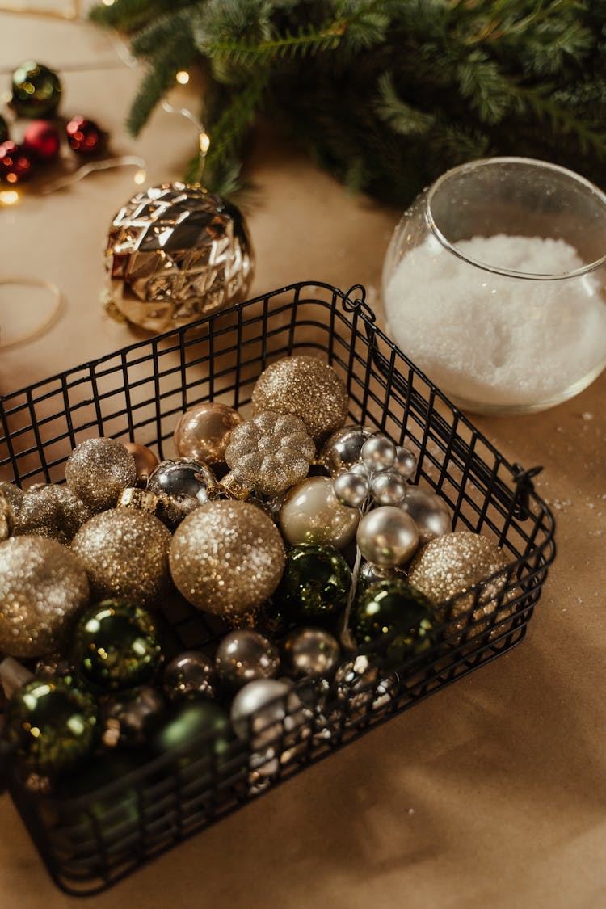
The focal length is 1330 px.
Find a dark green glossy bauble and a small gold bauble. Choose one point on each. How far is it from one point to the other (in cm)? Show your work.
Dark green glossy bauble: pixel (115, 645), depth ~ 54.3 cm
Small gold bauble: pixel (227, 557), depth ~ 56.5 cm
Gap across the image ~ 5.6 cm
Depth gap = 56.5 - 54.3 = 2.2 cm
Distance = sqrt(gap across the image**2 + depth gap**2) = sqrt(5.6**2 + 2.2**2) = 6.0 cm
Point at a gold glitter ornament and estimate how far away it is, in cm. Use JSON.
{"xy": [176, 255], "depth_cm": 73.9}
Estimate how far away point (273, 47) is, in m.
0.809
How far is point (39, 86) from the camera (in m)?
0.904
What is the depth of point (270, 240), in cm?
87.3
